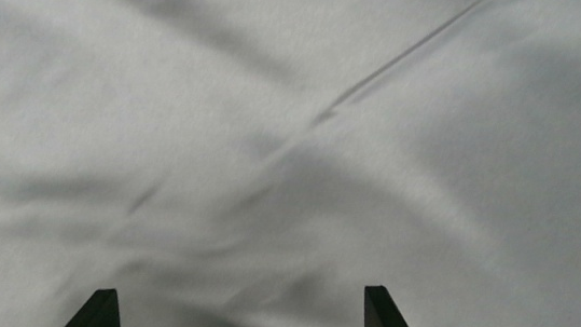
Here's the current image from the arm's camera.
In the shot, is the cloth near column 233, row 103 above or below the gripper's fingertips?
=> In the shot, the cloth near column 233, row 103 is above the gripper's fingertips.
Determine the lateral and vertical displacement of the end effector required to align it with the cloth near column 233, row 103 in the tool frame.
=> You'd move 0.006 m left and 0.074 m up.
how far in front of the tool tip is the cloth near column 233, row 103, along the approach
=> Roughly 0.038 m ahead of the tips.
